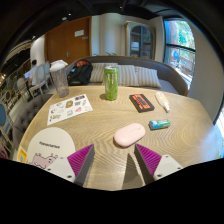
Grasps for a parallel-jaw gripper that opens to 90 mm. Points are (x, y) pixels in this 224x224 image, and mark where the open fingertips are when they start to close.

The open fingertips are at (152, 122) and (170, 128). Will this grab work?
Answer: No

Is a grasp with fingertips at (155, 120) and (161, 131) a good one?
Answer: Yes

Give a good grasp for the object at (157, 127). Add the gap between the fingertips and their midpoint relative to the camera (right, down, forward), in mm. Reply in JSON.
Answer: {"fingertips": [[160, 133], [163, 118]], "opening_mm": 79, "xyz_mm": [185, 51, 285]}

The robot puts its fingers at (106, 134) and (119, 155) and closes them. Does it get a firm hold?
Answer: No

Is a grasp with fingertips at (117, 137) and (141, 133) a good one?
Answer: No

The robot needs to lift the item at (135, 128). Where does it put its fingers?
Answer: [[124, 125], [136, 147]]

